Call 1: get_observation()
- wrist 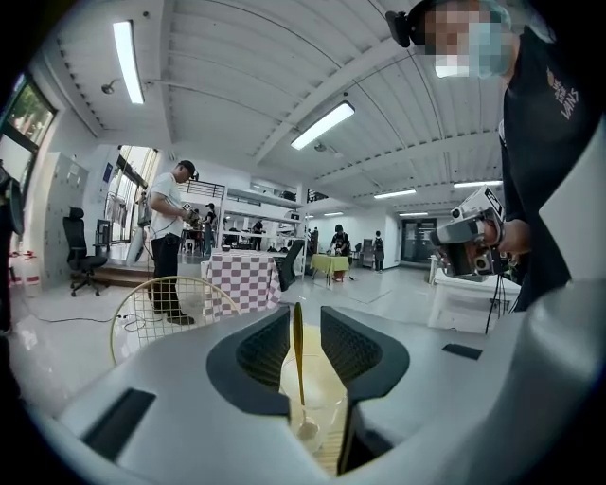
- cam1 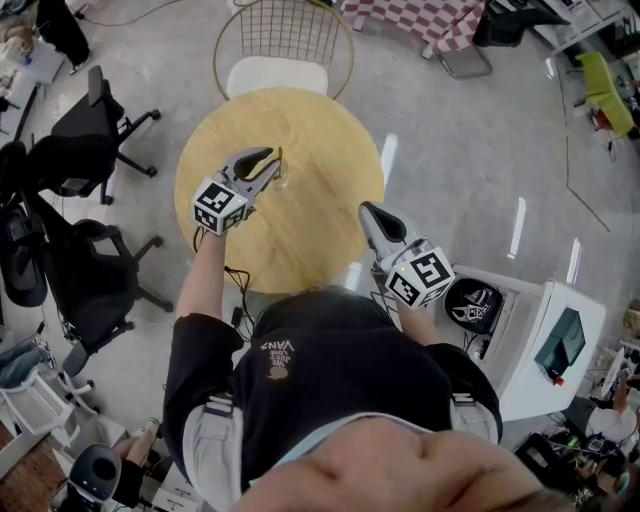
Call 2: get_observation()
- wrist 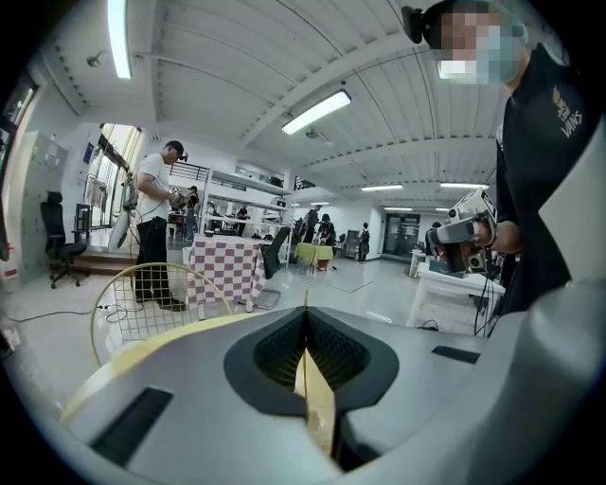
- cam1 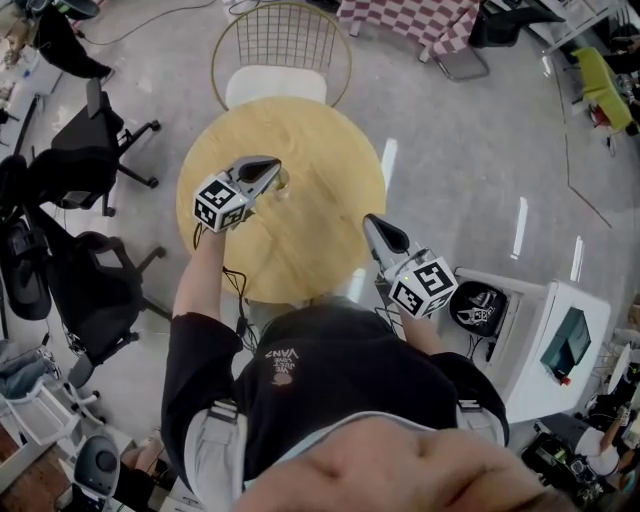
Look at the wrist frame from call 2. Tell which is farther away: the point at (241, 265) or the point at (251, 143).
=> the point at (251, 143)
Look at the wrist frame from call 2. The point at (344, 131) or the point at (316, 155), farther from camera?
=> the point at (316, 155)
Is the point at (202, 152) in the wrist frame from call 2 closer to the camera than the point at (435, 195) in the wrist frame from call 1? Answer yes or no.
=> no
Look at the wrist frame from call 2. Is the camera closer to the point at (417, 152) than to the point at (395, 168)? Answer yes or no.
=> yes
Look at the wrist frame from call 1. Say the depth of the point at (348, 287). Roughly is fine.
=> 11 feet
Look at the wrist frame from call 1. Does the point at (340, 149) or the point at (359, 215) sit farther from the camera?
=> the point at (359, 215)
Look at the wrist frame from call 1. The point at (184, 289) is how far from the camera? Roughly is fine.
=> 6 feet
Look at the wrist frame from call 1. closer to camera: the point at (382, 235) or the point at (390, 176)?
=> the point at (390, 176)
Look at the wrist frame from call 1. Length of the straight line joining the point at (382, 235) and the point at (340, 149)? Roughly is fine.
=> 12 feet
